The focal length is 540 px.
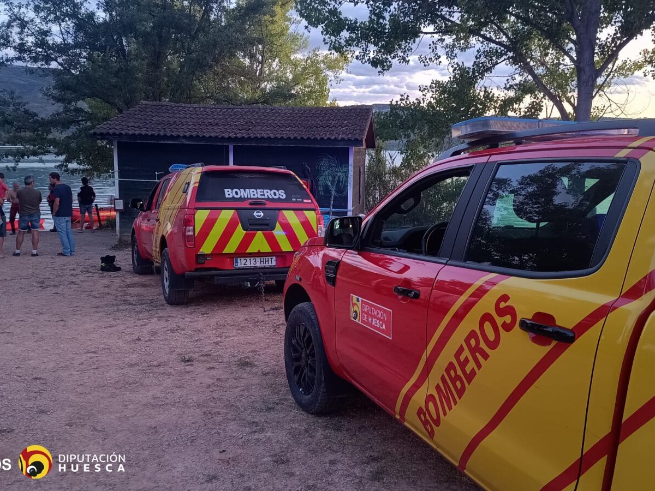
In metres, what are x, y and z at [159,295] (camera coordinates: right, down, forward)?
(-2.55, 0.77, 8.34)

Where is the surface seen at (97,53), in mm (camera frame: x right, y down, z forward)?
(-9184, -7666, 21965)

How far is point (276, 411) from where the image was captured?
4039 mm

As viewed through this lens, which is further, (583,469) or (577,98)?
(577,98)

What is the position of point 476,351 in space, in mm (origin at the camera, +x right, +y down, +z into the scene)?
(609, 434, 2205)

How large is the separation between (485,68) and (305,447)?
44.9 ft

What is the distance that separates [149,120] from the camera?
15780mm

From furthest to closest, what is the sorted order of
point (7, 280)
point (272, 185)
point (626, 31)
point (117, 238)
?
point (117, 238) > point (626, 31) > point (7, 280) > point (272, 185)

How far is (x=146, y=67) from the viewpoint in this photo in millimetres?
21517

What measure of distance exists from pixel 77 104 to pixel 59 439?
21379 mm

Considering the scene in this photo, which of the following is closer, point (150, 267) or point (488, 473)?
point (488, 473)

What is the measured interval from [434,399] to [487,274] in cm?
67

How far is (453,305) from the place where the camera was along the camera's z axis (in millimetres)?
2355

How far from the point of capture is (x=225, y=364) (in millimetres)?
5138

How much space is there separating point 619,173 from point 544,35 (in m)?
13.4

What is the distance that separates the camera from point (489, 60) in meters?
14.8

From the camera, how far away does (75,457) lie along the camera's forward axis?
341cm

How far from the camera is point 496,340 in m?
2.09

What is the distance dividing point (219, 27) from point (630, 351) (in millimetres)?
22663

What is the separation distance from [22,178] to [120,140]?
5385 cm

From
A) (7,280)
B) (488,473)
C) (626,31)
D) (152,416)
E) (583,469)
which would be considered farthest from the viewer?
(626,31)

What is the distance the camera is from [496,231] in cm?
242

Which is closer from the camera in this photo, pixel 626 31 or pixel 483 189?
pixel 483 189
